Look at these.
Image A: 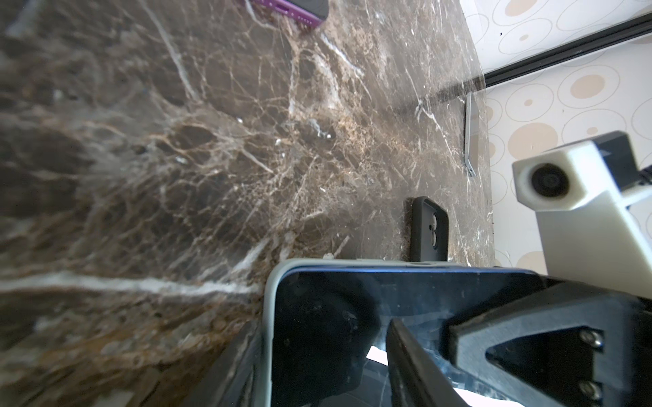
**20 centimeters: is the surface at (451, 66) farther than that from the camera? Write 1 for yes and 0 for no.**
1

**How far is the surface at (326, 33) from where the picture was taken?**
approx. 14.7 centimeters

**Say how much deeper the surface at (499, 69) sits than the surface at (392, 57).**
approx. 47.8 centimeters

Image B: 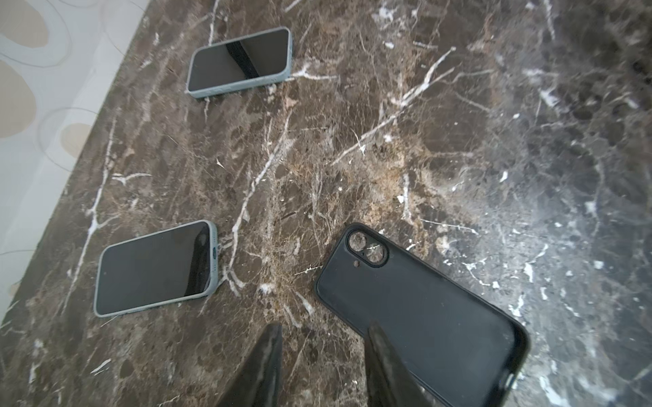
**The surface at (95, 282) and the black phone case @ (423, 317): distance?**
approx. 36.7 centimeters

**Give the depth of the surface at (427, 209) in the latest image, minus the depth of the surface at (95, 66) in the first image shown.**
13.5 centimeters

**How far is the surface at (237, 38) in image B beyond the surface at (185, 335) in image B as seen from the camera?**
approx. 8.8 centimeters

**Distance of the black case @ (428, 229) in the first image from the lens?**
approx. 25.2 centimeters

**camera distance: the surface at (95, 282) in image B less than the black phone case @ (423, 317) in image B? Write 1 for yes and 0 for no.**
0

